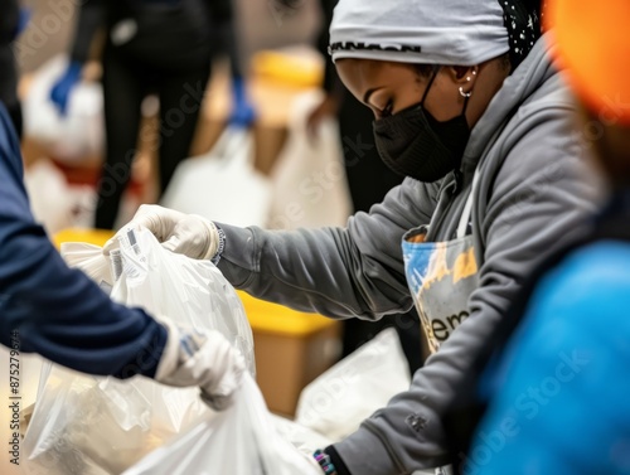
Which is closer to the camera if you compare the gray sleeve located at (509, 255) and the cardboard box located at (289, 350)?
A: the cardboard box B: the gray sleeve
B: the gray sleeve
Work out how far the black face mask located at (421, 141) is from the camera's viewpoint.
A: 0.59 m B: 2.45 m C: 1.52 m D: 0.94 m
B: 2.45 m
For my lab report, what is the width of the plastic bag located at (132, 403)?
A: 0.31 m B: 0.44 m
A: 0.31 m
